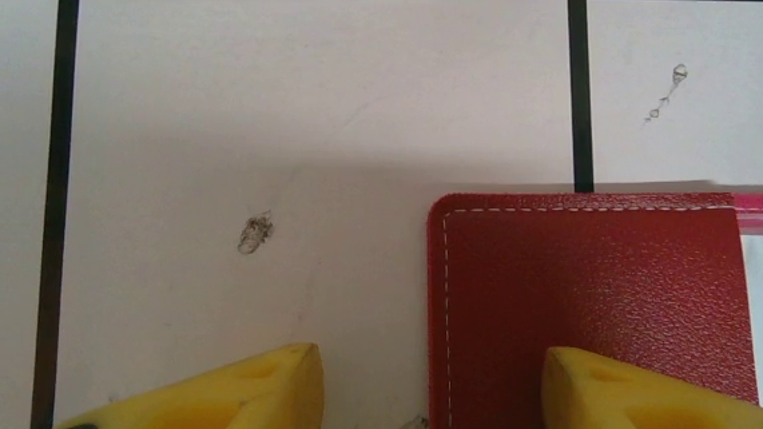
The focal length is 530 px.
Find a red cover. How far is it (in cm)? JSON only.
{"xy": [628, 277], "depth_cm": 9.6}
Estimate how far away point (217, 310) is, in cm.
9.7
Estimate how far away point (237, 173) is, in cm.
10.0
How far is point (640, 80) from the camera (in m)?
0.10
